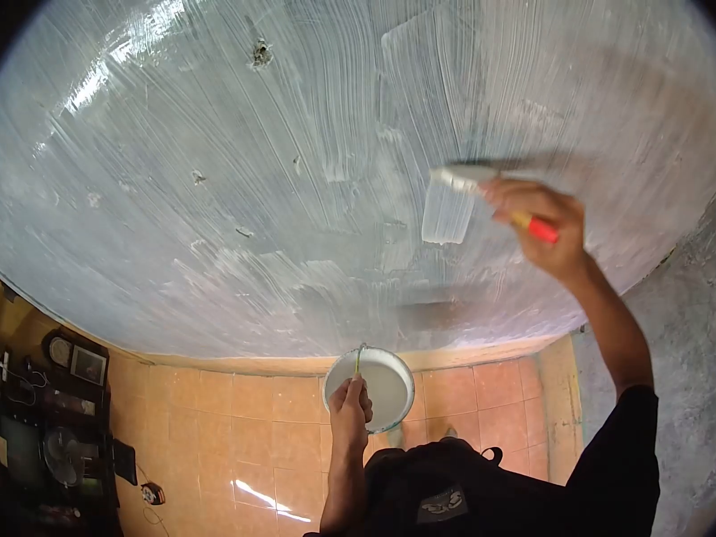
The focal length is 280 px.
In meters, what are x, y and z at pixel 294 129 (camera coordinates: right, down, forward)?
(-0.069, -0.151, 0.266)

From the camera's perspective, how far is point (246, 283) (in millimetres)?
560

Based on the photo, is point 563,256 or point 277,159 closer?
point 563,256

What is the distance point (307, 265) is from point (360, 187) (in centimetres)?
21.1

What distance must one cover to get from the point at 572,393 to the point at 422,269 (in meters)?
1.25

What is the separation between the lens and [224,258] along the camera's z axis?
473mm

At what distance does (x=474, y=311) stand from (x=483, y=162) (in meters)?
0.53

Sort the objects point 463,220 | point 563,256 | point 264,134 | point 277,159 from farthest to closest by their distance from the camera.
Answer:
point 463,220 > point 277,159 > point 264,134 > point 563,256

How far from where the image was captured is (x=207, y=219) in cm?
37.7

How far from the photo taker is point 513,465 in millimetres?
1083

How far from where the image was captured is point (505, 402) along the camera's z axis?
1288mm

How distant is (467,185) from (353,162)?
13.6 centimetres

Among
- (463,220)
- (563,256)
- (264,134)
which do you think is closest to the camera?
(563,256)

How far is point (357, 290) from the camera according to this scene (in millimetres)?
596

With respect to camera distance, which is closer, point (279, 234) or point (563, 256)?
point (563, 256)

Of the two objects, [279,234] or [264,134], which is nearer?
[264,134]

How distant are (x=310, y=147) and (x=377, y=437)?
1.43 m

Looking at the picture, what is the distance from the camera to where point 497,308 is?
0.72m

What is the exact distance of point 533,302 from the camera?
706 millimetres

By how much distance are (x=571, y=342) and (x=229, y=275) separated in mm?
1511

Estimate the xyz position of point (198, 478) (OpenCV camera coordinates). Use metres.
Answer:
(-1.059, 1.345, 1.162)

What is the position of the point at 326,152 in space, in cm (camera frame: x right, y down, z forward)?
(-3.8, -13.3, 29.7)

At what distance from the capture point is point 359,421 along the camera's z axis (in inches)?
14.39
